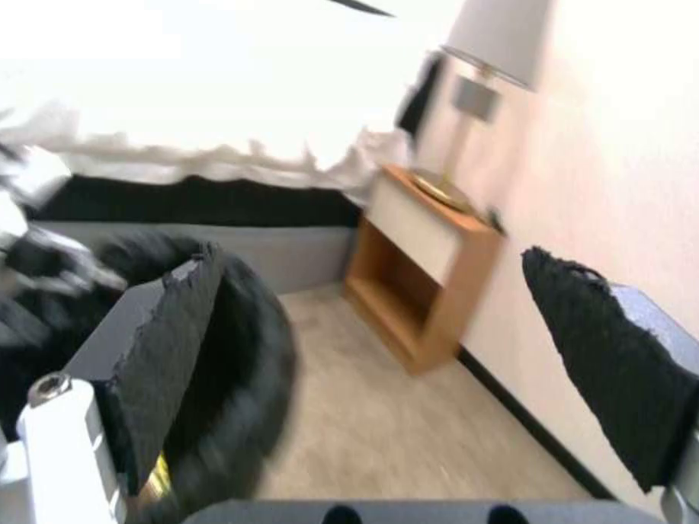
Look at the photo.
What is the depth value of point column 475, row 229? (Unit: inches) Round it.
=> 48
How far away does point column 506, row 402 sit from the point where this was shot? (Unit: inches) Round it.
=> 54
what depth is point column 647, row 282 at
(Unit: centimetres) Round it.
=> 110
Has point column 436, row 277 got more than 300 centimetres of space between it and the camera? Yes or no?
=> No
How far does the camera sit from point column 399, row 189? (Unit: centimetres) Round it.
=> 127
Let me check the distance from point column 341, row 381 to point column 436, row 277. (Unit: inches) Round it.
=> 16
